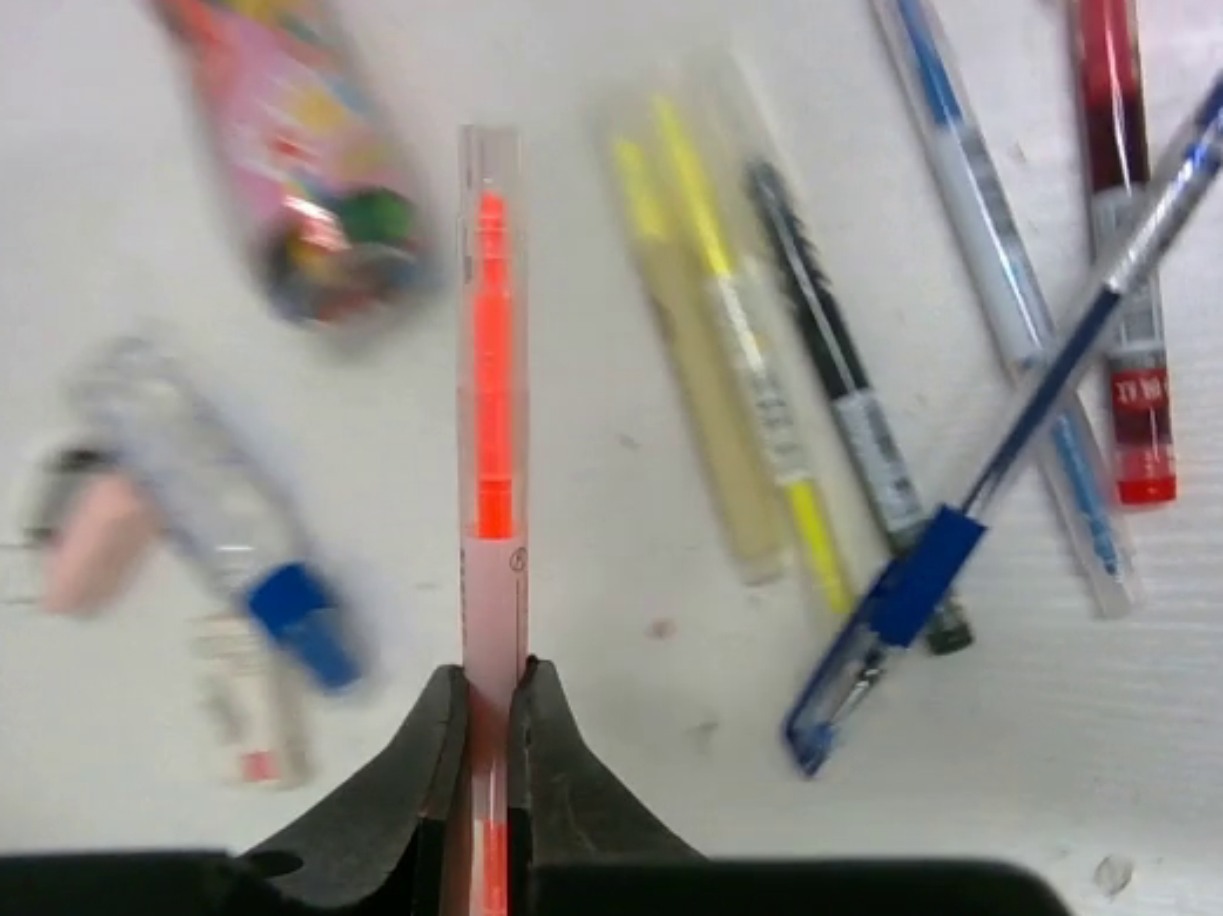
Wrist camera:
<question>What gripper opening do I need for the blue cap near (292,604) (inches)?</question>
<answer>~0.7 inches</answer>
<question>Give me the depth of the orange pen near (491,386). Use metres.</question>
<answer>~0.127 metres</answer>
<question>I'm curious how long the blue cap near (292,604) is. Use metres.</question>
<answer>~0.037 metres</answer>
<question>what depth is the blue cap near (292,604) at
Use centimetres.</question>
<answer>~25.4 centimetres</answer>
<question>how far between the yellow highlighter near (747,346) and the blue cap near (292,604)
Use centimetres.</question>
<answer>~13.7 centimetres</answer>
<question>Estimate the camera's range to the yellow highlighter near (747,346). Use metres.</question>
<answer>~0.209 metres</answer>
